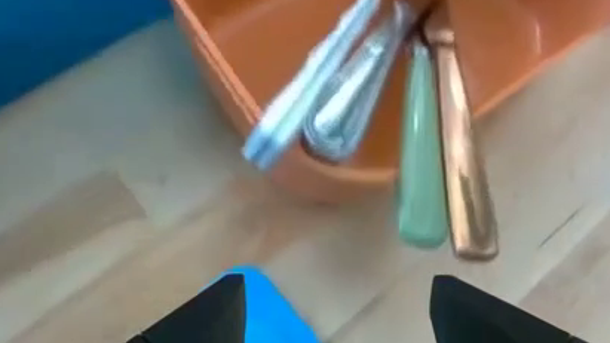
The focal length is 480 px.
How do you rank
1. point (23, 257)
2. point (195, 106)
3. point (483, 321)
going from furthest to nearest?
point (195, 106) > point (23, 257) > point (483, 321)

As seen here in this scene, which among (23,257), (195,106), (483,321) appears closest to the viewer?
(483,321)

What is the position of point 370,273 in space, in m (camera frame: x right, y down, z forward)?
(0.031, 0.049, 0.228)

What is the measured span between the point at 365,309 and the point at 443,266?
4.5 cm

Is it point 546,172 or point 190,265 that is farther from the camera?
point 546,172

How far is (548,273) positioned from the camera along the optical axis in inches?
9.43

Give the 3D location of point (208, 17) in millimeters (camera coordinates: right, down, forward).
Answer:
(-50, -80, 256)

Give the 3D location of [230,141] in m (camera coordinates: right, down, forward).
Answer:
(-0.038, -0.015, 0.246)

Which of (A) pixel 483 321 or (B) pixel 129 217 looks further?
(B) pixel 129 217

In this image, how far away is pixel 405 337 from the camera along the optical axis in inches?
8.61

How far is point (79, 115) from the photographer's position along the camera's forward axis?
0.795 ft

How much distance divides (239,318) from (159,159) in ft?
0.525

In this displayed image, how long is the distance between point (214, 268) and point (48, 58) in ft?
0.427

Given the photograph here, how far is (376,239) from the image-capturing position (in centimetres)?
23.5

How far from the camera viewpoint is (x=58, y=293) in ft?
0.684

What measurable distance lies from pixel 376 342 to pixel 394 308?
0.018 meters

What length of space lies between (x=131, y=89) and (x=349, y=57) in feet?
0.399

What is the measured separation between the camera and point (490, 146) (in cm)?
26.4

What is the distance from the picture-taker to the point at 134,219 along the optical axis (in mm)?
225

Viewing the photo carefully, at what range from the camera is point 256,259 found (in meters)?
0.225

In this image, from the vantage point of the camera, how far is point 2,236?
21.5cm

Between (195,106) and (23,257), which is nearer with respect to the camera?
(23,257)
